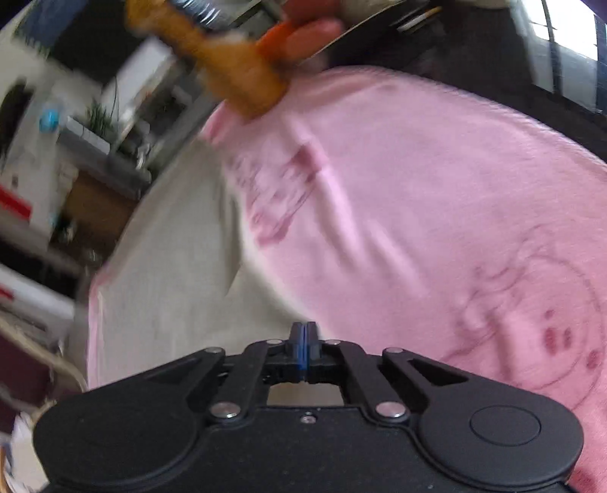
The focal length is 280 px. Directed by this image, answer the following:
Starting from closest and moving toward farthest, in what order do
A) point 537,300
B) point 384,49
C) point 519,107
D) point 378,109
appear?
1. point 537,300
2. point 519,107
3. point 378,109
4. point 384,49

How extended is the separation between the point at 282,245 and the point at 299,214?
0.029 m

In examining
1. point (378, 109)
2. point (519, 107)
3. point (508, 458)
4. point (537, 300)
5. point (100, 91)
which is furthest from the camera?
point (100, 91)

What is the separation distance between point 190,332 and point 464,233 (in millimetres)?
250

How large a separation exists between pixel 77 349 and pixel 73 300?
0.917 meters

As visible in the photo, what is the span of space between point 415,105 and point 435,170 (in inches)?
3.17

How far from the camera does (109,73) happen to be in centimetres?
138.4

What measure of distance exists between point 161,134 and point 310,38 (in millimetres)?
2131

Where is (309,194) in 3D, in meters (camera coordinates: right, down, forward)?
(-0.001, -0.057, 0.234)

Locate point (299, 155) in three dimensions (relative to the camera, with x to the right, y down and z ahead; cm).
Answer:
(-1.0, -10.6, 26.8)

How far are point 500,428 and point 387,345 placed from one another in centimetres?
10.6

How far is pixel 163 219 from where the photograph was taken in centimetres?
42.3

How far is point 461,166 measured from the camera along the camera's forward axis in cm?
16.3

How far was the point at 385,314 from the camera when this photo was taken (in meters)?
0.156

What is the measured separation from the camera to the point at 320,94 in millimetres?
296

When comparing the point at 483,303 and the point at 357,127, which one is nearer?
the point at 483,303

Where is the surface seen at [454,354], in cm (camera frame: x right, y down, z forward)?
(7.4, 4.7, 12.6)

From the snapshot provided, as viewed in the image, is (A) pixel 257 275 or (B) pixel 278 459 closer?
(B) pixel 278 459

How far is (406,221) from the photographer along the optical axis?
0.564ft

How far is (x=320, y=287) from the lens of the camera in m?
0.186

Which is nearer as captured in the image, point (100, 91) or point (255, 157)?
point (255, 157)

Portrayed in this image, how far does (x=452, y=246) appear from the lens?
149 mm

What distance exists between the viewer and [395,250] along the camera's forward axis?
0.551ft
